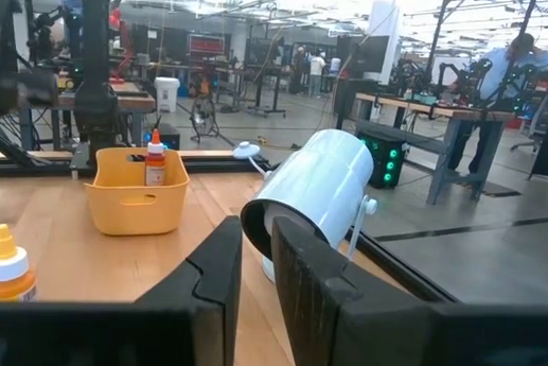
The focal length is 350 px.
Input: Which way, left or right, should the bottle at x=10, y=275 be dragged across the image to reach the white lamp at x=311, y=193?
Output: right
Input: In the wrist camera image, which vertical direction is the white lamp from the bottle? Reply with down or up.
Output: up
